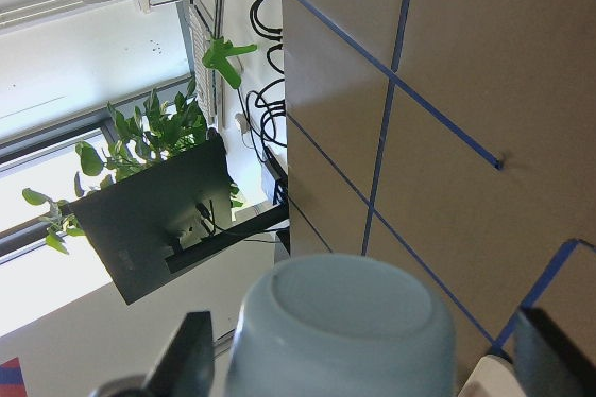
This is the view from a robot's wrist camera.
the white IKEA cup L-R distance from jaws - 0.9 centimeters left
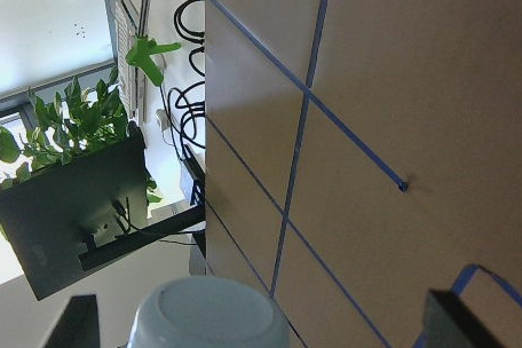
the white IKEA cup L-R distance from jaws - 1.6 centimeters left
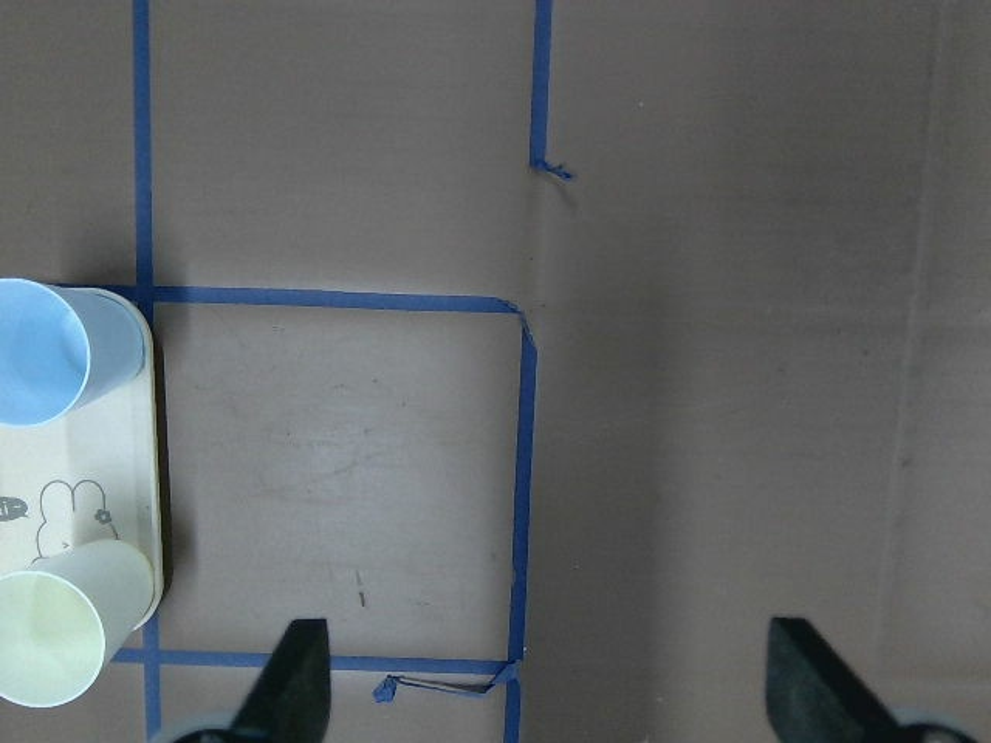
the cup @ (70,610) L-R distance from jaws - 28.9 centimeters left
